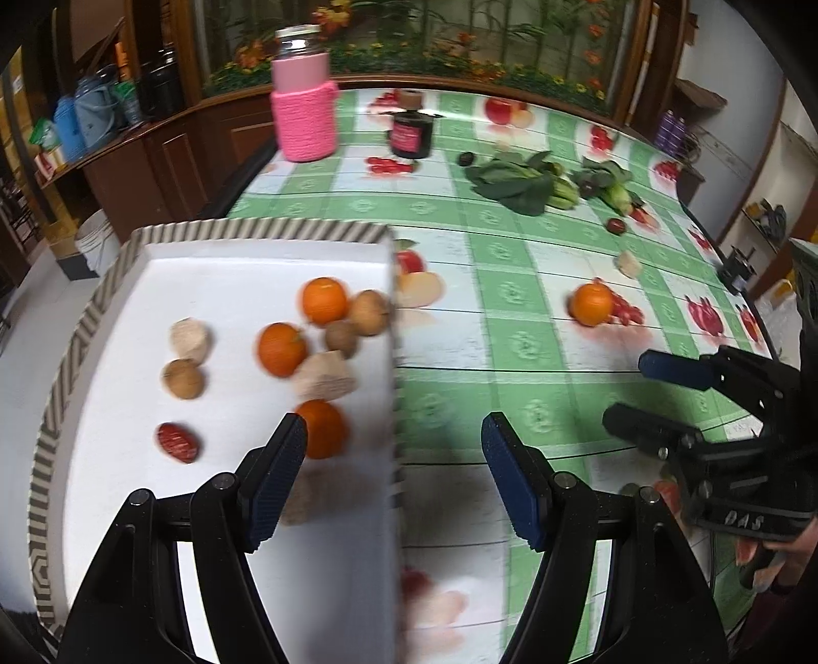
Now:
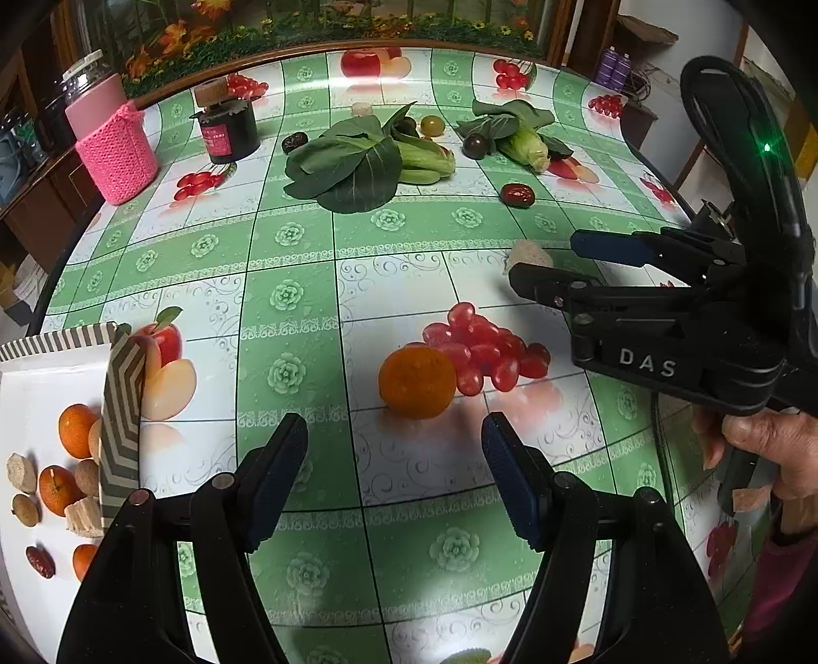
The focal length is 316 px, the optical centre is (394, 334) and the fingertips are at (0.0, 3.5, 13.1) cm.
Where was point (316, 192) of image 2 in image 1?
[498, 196]
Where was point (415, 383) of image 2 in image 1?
[597, 299]
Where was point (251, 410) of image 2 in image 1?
[493, 309]
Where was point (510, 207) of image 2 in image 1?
[611, 233]
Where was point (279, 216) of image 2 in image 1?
[475, 204]
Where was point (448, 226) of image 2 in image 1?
[581, 236]
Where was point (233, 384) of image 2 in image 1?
[477, 293]
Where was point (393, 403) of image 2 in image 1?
[581, 314]
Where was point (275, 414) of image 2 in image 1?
[509, 313]
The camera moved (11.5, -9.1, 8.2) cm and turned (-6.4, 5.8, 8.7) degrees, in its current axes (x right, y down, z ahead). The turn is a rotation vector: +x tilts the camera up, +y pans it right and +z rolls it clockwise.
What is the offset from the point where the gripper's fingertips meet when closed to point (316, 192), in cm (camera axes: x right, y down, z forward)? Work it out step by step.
Same point in image 1: (498, 196)
Lens distortion: too large to triangulate
Estimated depth: about 21.3 cm
Right of the camera: about -5.8 cm
Down from the camera: about -10.6 cm
Offset = (right, down, depth) - fingertips = (-5.8, -10.6, 21.3) - (0.0, 3.5, 13.1) = (-5.8, -14.1, 8.2) cm
Between the fingers? no
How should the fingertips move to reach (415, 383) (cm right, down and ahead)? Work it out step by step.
Same point in image 1: (597, 299)
Lens distortion: too large to triangulate
Estimated depth: about 12.5 cm
Right of the camera = (x - centre x) * depth / focal length = (415 - 394) * 12.5 / 316 = 0.8 cm
Down from the camera = (y - centre y) * depth / focal length = (383 - 334) * 12.5 / 316 = 1.9 cm
Offset = (right, down, depth) - fingertips = (0.8, 1.9, 12.5) - (0.0, 3.5, 13.1) = (0.8, -1.6, -0.6) cm
Between the fingers? maybe
